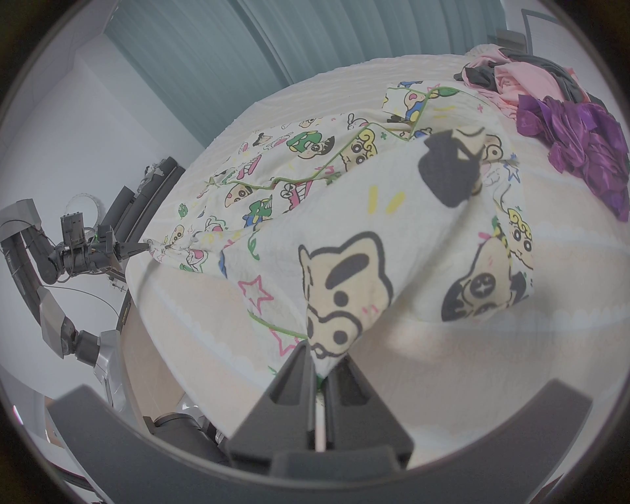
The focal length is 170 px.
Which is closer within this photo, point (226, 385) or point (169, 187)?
point (226, 385)

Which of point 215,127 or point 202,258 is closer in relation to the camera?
point 202,258

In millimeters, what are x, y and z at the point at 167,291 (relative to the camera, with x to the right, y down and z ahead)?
(-246, 65, 227)

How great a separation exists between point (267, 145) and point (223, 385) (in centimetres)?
40.8

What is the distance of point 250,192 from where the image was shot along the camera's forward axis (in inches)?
9.41

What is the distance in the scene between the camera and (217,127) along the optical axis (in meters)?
1.555

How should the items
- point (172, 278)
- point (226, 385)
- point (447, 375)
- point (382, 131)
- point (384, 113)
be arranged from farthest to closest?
point (172, 278)
point (384, 113)
point (382, 131)
point (226, 385)
point (447, 375)

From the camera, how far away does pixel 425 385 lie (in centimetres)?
7.3

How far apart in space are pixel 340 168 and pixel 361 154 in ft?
0.083

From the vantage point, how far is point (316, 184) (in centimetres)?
17.2

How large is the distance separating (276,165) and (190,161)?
2.514 m

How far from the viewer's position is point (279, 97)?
0.672m

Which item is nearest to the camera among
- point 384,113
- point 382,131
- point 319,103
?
point 382,131

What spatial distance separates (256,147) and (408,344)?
0.437 m

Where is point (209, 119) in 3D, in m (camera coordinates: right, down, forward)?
(-1.207, -1.540, 1.457)

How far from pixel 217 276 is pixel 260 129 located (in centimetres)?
48.6

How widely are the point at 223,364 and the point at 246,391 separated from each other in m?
0.037

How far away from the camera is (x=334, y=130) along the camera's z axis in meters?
0.208

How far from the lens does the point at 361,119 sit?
198 mm

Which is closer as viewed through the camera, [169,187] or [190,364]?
[190,364]

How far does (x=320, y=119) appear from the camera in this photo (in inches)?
10.63

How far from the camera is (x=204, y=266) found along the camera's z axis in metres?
0.191

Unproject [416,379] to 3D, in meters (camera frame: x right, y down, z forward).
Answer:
(0.061, 0.075, 0.077)
